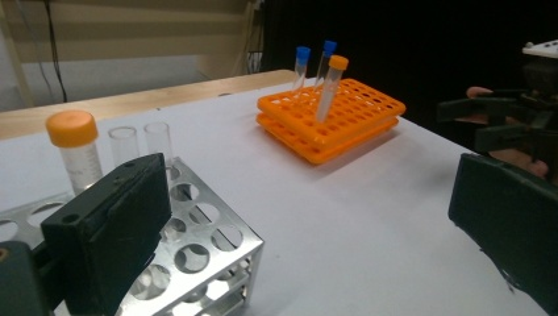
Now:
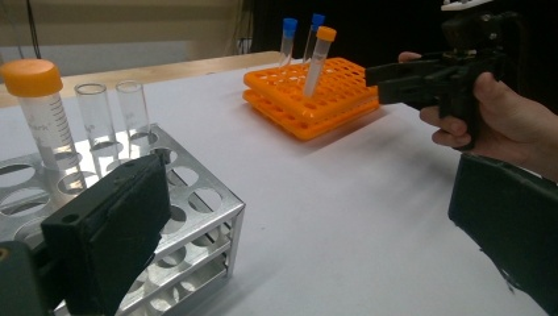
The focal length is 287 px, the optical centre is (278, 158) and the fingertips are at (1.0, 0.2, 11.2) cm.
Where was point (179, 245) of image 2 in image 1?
[203, 284]
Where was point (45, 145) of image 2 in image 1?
[80, 187]
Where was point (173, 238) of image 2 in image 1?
[197, 279]
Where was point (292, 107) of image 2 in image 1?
[305, 132]
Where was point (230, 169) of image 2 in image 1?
[245, 195]
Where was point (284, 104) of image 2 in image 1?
[297, 129]
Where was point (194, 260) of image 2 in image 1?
[215, 294]
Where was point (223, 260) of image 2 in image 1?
[241, 290]
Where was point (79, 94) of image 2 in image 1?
[112, 138]
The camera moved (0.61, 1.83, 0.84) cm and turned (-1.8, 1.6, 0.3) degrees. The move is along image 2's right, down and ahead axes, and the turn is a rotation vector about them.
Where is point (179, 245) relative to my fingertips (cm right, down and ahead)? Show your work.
In image 1: (203, 284)
Lens distortion: small
Corrected for the turn = (203, 284) rotated by (1.8, -1.6, -0.3) degrees = (196, 275)
Disparity in y = 275 − 245 = 30 px
Pixels from centre = 275 − 158 = 117 px
Depth = (focal length × move down − pixels from centre × move ahead) / disparity = (287 × 1.83 − 117 × 0.84) / 30 = (525.21 − 98.28) / 30 = 426.93 / 30 = 14.2 cm
Right of the camera = (x − centre x) × depth / focal length = (179 − 278) × 14.2 / 287 = -4.9 cm
Down from the camera = (y − centre y) × depth / focal length = (245 − 158) × 14.2 / 287 = 4.3 cm
Offset = (right, down, depth) − fingertips = (-4.9, 4.3, 14.2) − (1.0, 0.2, 11.2) = (-5.9, 4.1, 3.0) cm
Would the fingertips close on that exact spot? no
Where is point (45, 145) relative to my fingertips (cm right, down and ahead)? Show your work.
In image 1: (80, 187)
Lens distortion: small
Corrected for the turn = (80, 187) rotated by (1.8, -1.6, -0.3) degrees = (69, 179)
Disparity in y = 179 − 145 = 34 px
Pixels from centre = 179 − 158 = 21 px
Depth = (focal length × move down − pixels from centre × move ahead) / disparity = (287 × 1.83 − 21 × 0.84) / 34 = (525.21 − 17.64) / 34 = 507.57 / 34 = 14.9 cm
Right of the camera ≈ -12.3 cm
Down from the camera ≈ -0.7 cm
Offset = (right, down, depth) − fingertips = (-12.3, -0.7, 14.9) − (1.0, 0.2, 11.2) = (-13.3, -0.9, 3.7) cm
Would the fingertips close on that exact spot? no
